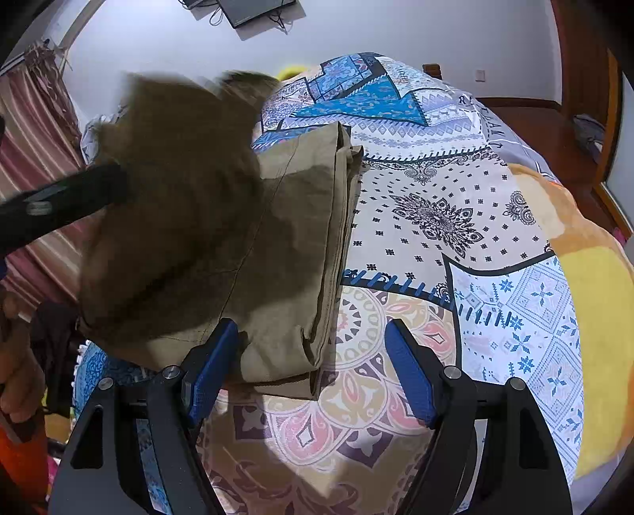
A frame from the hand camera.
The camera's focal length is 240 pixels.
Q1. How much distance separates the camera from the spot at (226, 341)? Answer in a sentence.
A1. It's about 96 mm away.

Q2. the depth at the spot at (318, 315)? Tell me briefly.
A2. Estimated at 122 mm.

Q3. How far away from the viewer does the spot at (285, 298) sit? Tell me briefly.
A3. Around 130 mm.

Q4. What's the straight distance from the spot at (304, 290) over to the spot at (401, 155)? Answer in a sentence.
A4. They're about 305 mm apart.

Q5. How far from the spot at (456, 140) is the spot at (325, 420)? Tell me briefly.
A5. Just about 399 mm.

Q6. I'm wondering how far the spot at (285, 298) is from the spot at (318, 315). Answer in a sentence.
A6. My estimate is 20 mm.

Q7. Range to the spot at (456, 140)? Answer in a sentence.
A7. That's 299 mm.

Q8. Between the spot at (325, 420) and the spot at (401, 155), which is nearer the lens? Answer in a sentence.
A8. That's the spot at (325, 420).

